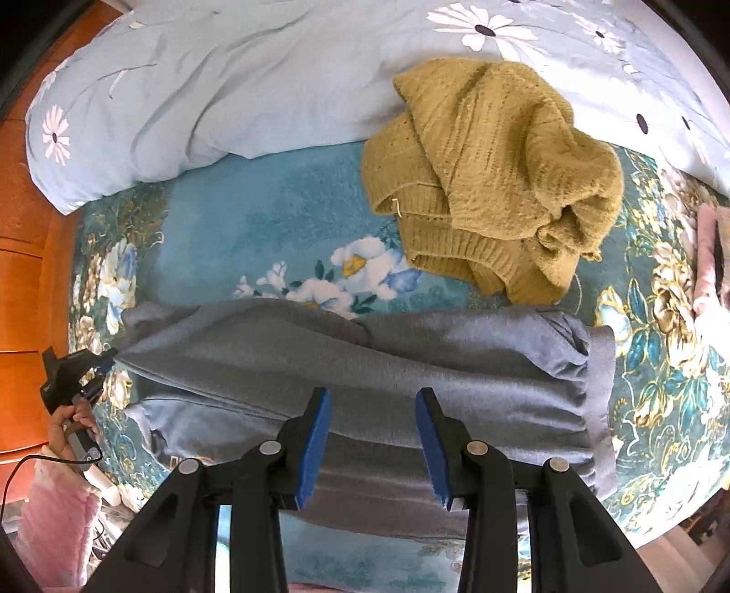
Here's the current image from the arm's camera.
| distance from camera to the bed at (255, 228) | 35 cm |
